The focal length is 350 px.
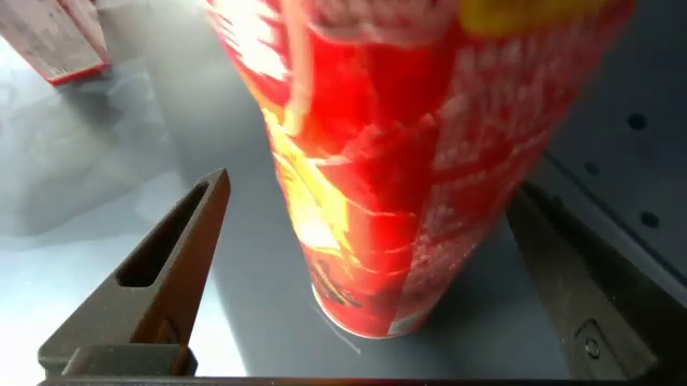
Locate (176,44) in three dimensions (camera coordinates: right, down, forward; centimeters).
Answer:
(-15.0, -13.3, 31.5)

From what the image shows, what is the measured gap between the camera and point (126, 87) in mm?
287

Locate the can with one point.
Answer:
[397,183]

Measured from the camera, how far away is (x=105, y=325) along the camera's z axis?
0.066 m

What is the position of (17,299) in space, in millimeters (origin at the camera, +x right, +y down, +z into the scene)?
(-187, 63, 200)

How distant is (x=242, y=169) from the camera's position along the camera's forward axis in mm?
238

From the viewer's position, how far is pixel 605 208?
0.129m

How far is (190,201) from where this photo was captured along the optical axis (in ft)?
0.328

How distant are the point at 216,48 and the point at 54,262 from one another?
20.6 cm

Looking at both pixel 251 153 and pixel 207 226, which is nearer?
pixel 207 226

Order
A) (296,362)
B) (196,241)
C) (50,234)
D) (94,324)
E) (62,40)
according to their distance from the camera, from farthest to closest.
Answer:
(62,40) → (50,234) → (296,362) → (196,241) → (94,324)

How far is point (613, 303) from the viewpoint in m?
0.070

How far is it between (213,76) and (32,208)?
0.517 feet

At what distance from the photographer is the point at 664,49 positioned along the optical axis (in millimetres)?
91

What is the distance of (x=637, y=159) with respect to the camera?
11.1cm

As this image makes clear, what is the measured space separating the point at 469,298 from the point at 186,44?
1.017 feet

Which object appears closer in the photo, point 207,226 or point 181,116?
point 207,226

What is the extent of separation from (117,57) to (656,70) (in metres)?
0.366
